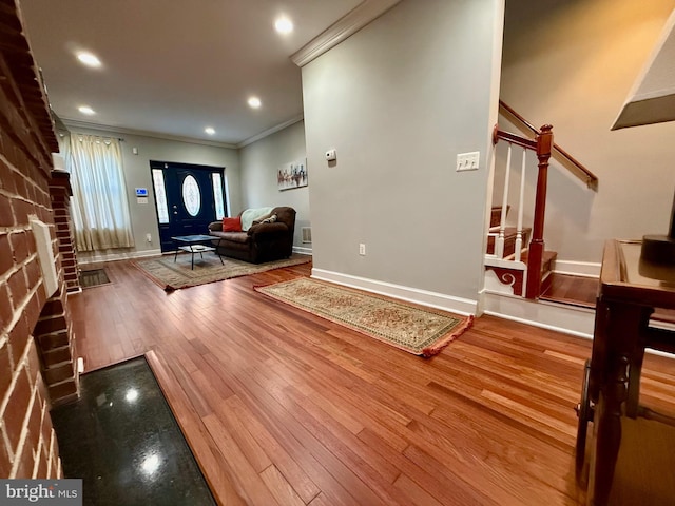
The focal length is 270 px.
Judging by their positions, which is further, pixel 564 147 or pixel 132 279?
pixel 132 279

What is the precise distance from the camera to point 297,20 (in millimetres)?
2289

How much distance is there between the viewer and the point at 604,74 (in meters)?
2.10

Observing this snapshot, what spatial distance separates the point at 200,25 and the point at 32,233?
2.60 m

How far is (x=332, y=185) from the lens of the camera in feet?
9.25

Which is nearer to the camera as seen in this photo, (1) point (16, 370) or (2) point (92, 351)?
(1) point (16, 370)

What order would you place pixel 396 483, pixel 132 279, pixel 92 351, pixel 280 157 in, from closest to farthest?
pixel 396 483
pixel 92 351
pixel 132 279
pixel 280 157

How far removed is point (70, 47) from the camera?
253 centimetres

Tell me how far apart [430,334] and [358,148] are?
1.76m

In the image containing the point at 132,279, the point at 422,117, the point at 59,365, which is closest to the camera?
the point at 59,365

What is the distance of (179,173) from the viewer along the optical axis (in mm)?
5551

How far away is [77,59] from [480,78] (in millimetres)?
3805

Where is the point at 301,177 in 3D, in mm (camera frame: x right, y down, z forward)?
(-648, -1343, 4742)

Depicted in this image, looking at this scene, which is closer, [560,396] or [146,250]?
[560,396]

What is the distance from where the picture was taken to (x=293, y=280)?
308 cm

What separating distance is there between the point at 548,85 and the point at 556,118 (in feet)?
0.96

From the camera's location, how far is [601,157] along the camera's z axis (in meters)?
2.18

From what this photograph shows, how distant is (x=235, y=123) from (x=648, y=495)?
5.73m

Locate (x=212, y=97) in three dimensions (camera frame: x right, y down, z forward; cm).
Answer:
(-174, -216, 370)

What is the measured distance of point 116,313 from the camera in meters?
2.28

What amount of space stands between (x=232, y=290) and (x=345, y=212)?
4.76 feet

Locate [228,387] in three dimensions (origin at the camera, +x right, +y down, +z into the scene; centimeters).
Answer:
(-53, 65, 128)

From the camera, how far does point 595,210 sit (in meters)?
2.24
